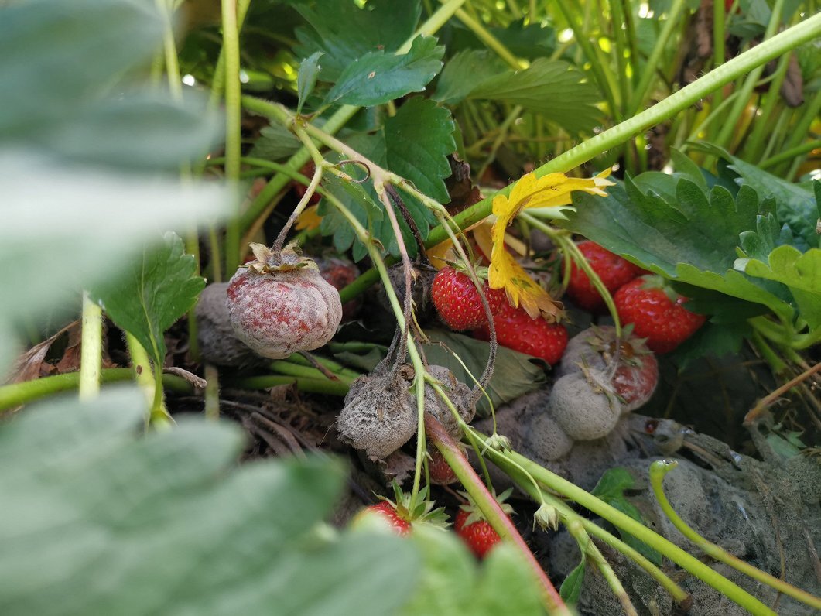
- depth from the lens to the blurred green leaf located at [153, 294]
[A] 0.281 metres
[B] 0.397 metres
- A
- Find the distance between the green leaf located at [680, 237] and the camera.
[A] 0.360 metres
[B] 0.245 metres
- A
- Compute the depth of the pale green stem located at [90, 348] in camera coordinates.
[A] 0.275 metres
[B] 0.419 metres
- A
